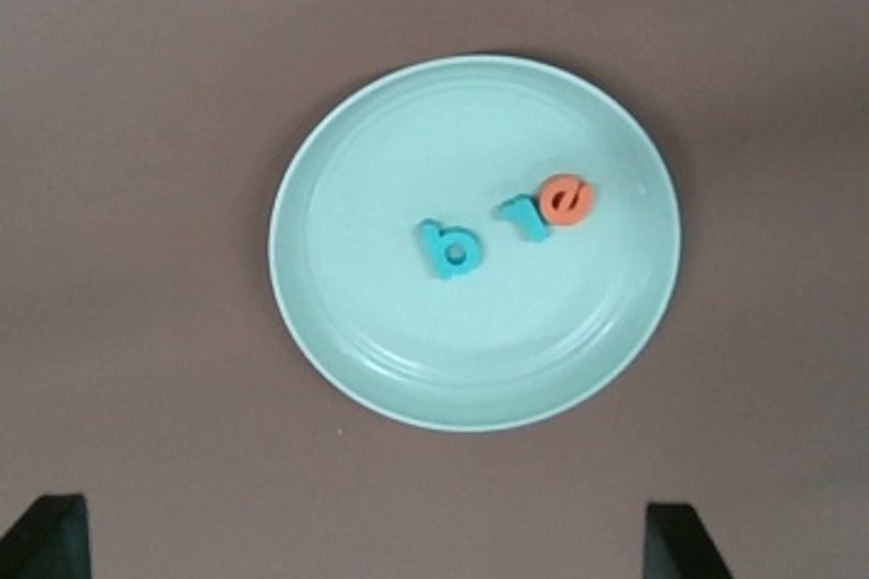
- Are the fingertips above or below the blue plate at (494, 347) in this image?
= below
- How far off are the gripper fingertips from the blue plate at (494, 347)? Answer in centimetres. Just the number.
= 33.9
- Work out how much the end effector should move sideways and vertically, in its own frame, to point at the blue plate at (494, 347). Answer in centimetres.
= right 4.4, down 6.7
